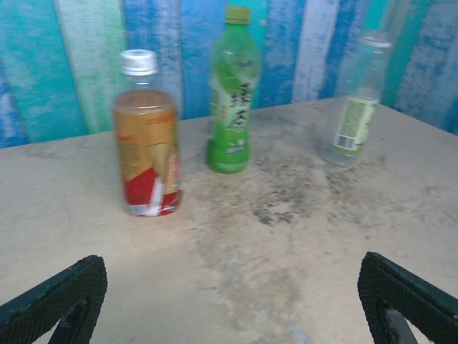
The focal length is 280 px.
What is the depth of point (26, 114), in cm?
46.2
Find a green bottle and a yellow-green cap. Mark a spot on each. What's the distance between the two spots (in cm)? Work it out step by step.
Green bottle: pixel (232, 94), depth ~ 35.6 cm
Yellow-green cap: pixel (238, 13), depth ~ 31.9 cm
Gap in the image plane ~ 8.3 cm
Depth gap = 35.6 - 31.9 = 3.7 cm
Straight-line distance = sqrt(gap in the image plane**2 + depth gap**2) = sqrt(8.3**2 + 3.7**2) = 9.1 cm
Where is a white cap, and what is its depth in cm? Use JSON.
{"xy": [138, 61], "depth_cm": 25.2}
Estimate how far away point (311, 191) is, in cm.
40.1
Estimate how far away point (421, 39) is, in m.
0.671
